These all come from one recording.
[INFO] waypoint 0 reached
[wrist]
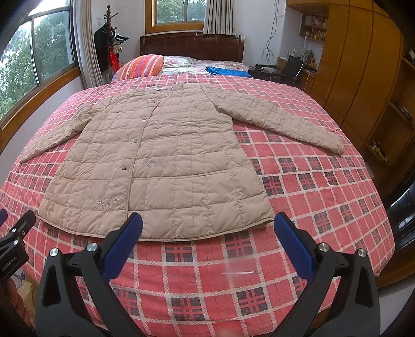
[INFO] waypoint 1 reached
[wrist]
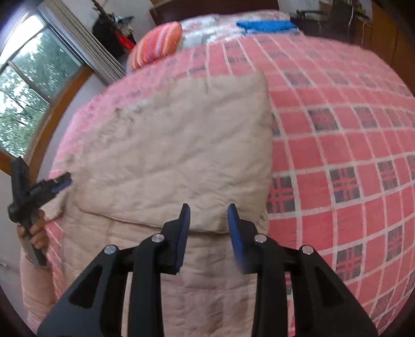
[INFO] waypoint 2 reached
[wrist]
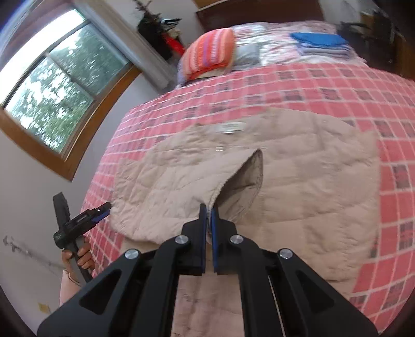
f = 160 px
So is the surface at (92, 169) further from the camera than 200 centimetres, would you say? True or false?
false
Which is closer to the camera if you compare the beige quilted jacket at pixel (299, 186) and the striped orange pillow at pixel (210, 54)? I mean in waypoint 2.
the beige quilted jacket
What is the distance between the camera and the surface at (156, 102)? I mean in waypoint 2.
61.3 centimetres
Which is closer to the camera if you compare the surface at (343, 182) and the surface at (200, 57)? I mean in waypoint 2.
the surface at (343, 182)
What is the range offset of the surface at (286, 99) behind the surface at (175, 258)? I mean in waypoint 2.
21.3 centimetres
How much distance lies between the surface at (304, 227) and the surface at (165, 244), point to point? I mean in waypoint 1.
13.0 centimetres
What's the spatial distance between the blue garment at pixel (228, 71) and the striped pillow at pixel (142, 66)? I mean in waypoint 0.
93.2 centimetres
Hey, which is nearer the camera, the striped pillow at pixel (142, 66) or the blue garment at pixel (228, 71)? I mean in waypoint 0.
the striped pillow
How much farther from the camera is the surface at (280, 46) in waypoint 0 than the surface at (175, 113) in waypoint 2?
161.2 centimetres
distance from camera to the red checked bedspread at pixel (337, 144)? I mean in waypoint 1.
14.3 centimetres
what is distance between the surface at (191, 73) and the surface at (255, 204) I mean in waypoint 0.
70.7 centimetres
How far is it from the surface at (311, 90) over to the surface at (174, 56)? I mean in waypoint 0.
224.2 centimetres
